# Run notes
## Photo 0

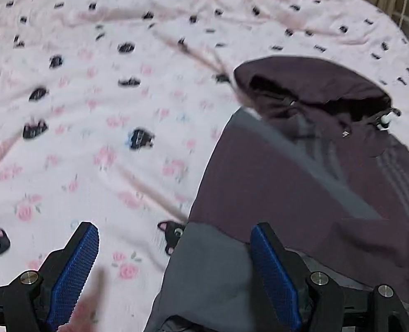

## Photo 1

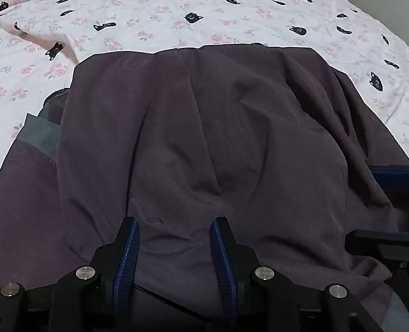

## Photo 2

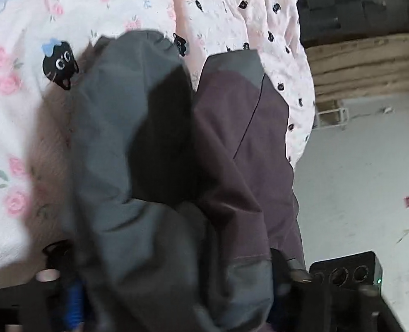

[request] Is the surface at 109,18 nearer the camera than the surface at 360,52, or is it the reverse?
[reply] The surface at 109,18 is the nearer one.
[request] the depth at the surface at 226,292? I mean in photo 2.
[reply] 0.082 meters from the camera.
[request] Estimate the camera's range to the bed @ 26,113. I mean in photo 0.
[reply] The bed @ 26,113 sits about 0.258 meters away.
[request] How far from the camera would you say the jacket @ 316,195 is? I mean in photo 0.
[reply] Looks like 0.172 meters.
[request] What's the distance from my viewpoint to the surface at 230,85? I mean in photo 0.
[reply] That's 0.361 meters.
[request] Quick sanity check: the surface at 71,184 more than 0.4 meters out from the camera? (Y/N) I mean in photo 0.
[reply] N.
